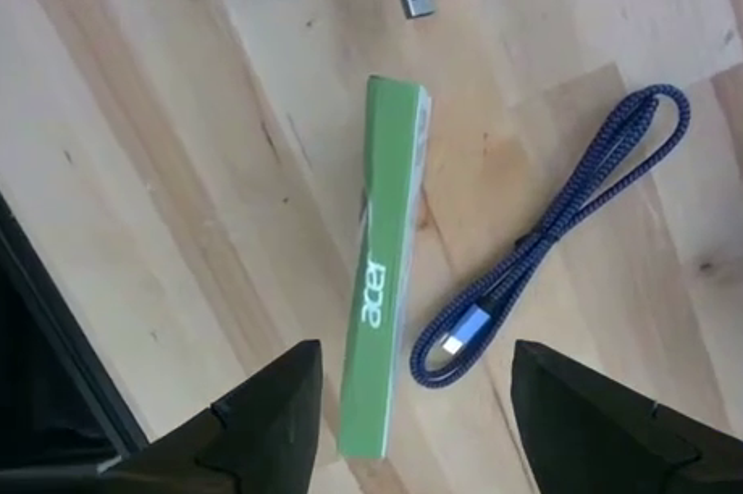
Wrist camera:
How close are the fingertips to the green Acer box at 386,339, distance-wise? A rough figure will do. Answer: about 5 centimeters
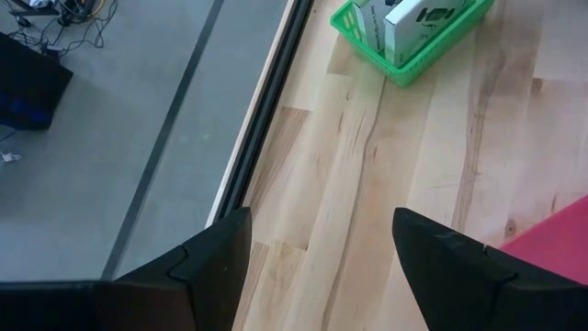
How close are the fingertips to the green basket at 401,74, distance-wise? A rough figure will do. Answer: about 23 centimeters
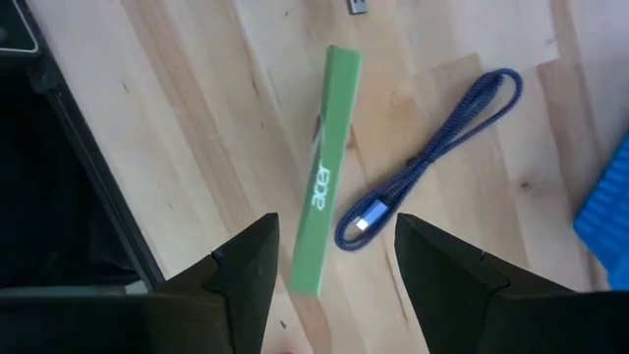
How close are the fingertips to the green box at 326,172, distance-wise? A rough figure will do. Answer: about 4 centimeters
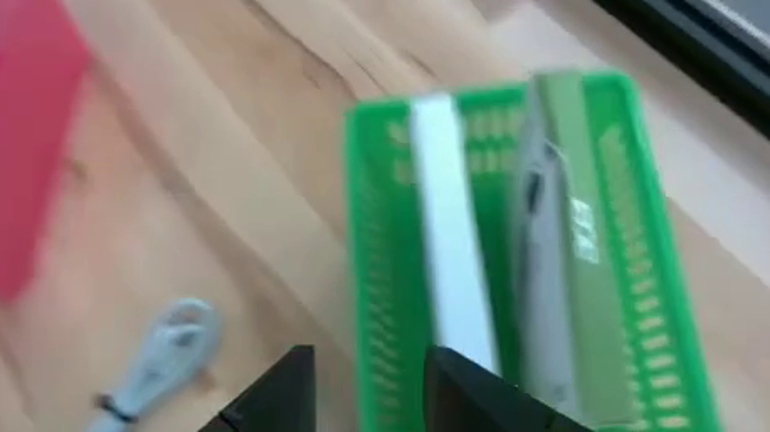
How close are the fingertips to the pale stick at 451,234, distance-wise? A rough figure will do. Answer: about 8 centimeters
